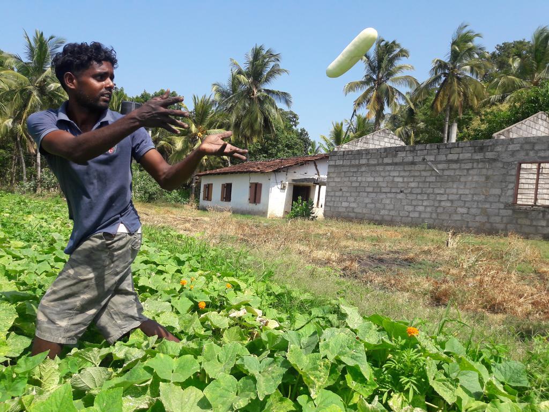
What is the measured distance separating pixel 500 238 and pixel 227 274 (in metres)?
8.27

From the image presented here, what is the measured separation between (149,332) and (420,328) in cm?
172

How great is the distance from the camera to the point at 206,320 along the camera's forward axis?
251 centimetres

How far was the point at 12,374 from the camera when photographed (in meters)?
1.60

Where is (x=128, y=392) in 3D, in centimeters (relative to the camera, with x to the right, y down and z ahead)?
(-59, 76, 159)

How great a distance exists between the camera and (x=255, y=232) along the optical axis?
898 centimetres

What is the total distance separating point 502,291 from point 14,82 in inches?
999

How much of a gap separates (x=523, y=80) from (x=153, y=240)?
2569 centimetres

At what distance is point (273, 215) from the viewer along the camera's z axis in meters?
19.5

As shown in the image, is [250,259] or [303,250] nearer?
[250,259]

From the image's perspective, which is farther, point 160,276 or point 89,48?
point 160,276

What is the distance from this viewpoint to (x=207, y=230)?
912 centimetres

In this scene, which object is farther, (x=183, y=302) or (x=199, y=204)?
(x=199, y=204)

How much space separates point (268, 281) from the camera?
150 inches

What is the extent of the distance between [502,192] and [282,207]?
36.0ft

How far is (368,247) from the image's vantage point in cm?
788

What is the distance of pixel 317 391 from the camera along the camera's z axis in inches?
63.1

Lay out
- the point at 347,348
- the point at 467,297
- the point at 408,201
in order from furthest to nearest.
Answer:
the point at 408,201 > the point at 467,297 > the point at 347,348

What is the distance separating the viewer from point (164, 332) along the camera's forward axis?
216cm

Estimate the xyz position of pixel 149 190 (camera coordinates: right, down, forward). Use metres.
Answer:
(-7.65, -0.97, 23.92)

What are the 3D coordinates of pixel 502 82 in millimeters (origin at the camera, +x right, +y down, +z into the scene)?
(13641, -7389, 23422)

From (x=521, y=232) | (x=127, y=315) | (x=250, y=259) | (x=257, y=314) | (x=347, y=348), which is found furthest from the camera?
(x=521, y=232)

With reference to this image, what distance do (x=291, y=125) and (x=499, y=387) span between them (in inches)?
1502
